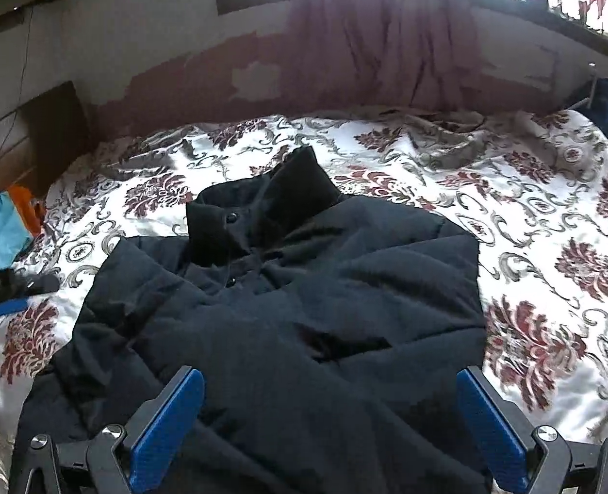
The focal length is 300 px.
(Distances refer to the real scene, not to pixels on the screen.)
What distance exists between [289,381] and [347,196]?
222 mm

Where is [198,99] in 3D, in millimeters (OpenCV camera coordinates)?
(-447, -620, 1076)

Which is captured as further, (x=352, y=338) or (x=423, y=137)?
(x=423, y=137)

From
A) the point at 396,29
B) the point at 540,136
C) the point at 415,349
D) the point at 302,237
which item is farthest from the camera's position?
the point at 396,29

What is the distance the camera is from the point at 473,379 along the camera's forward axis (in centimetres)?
8.7

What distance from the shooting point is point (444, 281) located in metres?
0.23

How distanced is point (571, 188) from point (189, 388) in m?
0.86

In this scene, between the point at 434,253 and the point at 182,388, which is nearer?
the point at 182,388

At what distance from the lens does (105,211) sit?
51.9 centimetres

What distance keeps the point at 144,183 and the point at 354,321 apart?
575 millimetres

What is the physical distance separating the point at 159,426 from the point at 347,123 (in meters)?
0.84

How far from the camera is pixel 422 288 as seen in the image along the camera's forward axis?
0.23 m

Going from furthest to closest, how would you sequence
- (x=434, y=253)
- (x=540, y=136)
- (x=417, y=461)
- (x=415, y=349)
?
(x=540, y=136) > (x=434, y=253) > (x=415, y=349) > (x=417, y=461)

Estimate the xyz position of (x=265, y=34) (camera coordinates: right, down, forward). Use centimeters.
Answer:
(-16.0, -78.7, 88.0)

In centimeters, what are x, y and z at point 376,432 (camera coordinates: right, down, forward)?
(4.4, 11.6, 15.7)

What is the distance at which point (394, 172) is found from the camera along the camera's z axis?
47.3cm

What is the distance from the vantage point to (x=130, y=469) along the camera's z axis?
52 mm

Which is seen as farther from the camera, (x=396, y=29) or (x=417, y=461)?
(x=396, y=29)

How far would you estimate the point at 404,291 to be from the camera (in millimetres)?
235

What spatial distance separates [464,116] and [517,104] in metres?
0.27

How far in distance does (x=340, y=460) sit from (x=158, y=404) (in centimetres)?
12.4

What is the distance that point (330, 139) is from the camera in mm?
733

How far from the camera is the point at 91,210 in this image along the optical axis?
540mm
